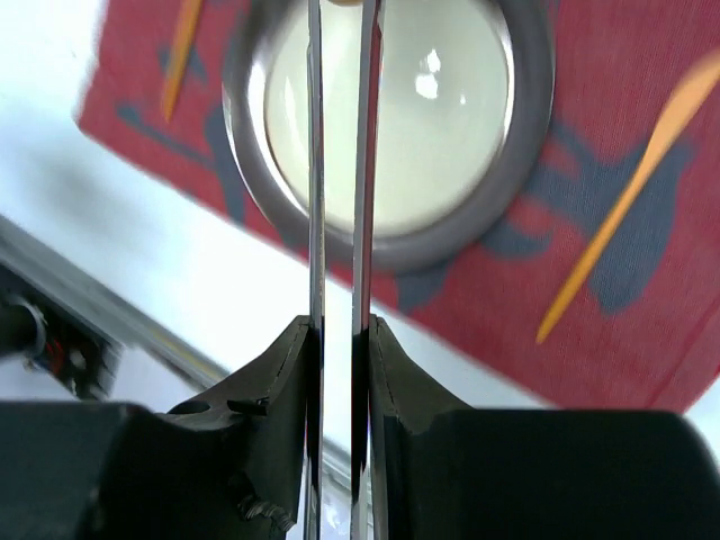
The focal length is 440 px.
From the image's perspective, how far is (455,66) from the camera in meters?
0.275

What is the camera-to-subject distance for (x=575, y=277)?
0.282 m

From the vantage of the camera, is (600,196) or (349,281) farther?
(349,281)

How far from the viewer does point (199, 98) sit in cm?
36.1

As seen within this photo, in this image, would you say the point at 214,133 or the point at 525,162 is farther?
the point at 214,133

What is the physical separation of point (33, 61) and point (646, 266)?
0.566 meters

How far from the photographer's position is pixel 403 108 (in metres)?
0.295

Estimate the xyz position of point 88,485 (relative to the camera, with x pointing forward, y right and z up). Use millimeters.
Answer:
(30, -19, -15)

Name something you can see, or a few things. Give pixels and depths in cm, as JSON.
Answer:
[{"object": "plate", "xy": [529, 145], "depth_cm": 25.8}]

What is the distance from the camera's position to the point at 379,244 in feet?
1.018

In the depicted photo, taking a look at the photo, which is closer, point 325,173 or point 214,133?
point 325,173

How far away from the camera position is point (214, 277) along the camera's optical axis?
0.404 m

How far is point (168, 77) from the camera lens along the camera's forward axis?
1.204 feet

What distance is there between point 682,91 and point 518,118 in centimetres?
8.8

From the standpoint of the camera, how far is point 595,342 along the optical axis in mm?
286

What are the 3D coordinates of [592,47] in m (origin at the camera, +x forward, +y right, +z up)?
(0.253, 0.135, 0.133)

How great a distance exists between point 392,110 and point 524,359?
194 millimetres

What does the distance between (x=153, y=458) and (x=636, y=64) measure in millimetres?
306
